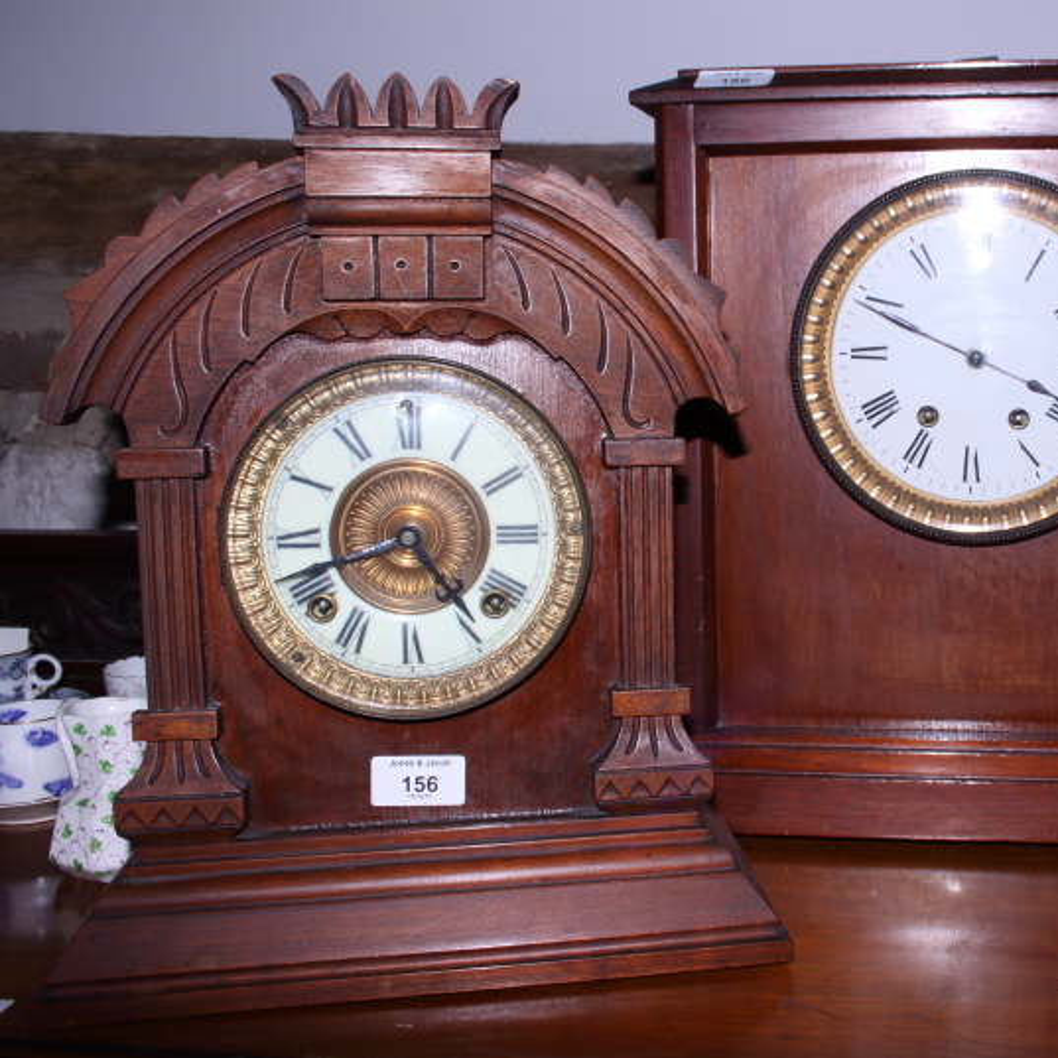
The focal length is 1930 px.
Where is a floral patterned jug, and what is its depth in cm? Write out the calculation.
Position in the image: (95, 785)
Opposite edges: (83, 877), (105, 698)
Size in the image = √((105 − 83)² + (877 − 698)²) = 180 px
True size ≈ 8.5 cm
Depth = focal length × true size / size in the image = 1930 × 8.5 / 180 = 91.1 cm
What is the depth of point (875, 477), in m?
0.94
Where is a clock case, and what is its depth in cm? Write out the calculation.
Position in the image: (294, 761)
Opposite edges: (396, 75), (412, 990)
Size in the image = √((412 − 396)² + (990 − 75)²) = 915 px
True size ≈ 38.9 cm
Depth = focal length × true size / size in the image = 1930 × 38.9 / 915 = 82.1 cm
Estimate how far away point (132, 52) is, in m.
1.18
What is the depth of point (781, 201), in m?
0.93
